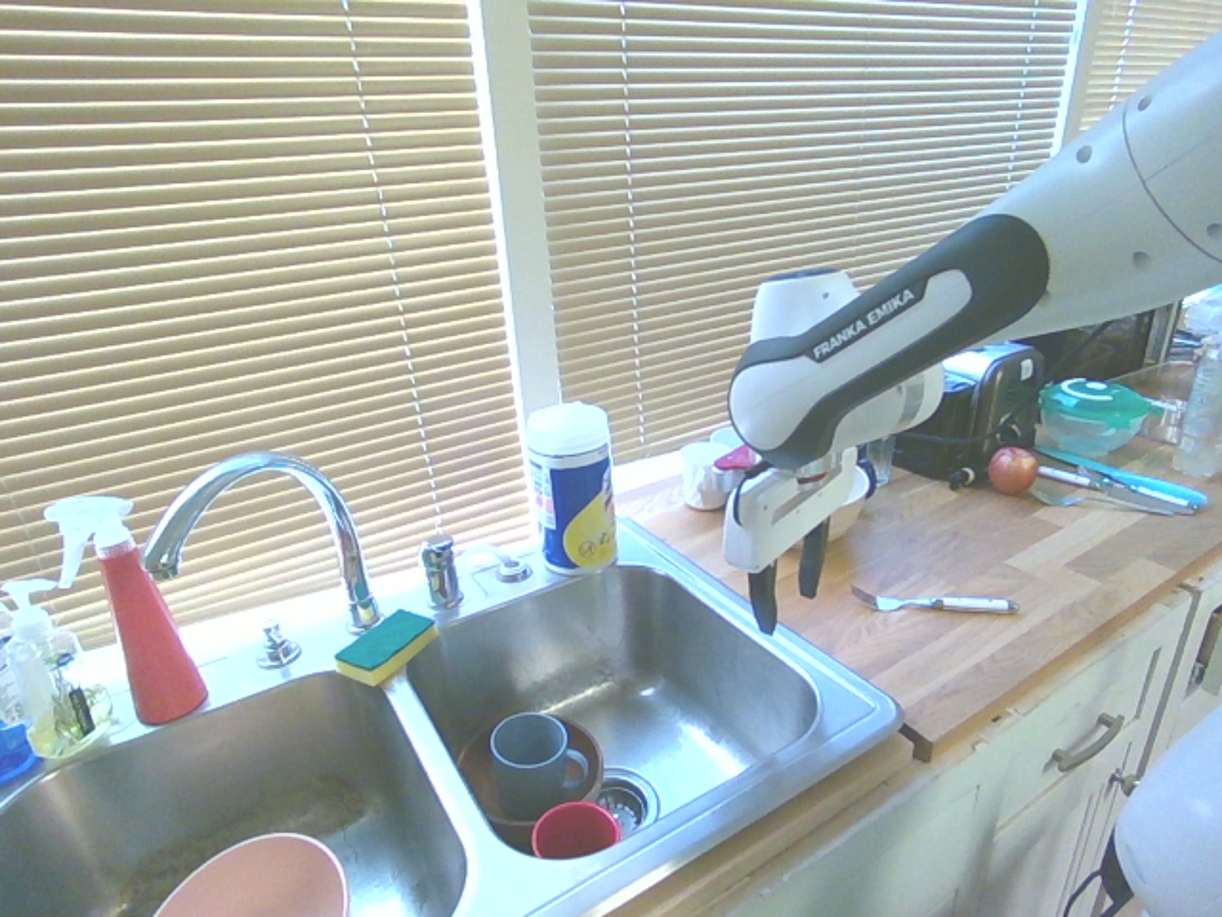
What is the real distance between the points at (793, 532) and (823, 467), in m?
0.073
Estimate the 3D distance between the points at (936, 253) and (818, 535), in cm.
40.3
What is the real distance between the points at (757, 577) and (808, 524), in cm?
7.5
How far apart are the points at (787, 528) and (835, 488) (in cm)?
9.6
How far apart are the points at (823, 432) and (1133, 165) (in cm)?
23.1
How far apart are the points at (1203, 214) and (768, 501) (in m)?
0.376
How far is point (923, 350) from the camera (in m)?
0.450
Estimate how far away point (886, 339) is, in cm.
46.6
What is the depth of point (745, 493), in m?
0.664
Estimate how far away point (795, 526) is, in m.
0.720
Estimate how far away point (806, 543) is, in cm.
79.7
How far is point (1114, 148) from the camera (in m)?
0.379
